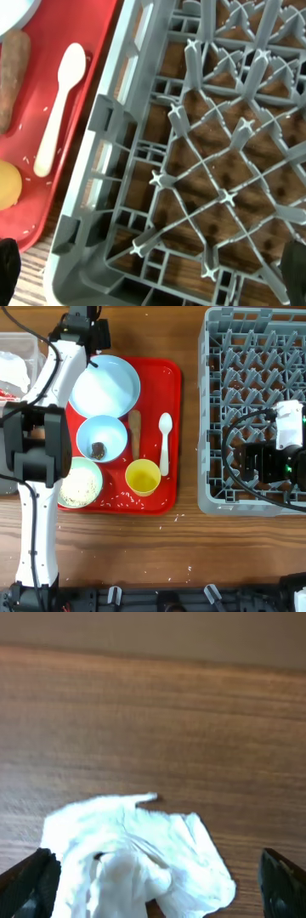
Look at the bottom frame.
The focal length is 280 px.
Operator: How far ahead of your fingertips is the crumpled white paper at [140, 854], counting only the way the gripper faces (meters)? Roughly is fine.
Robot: Roughly 0.03m.
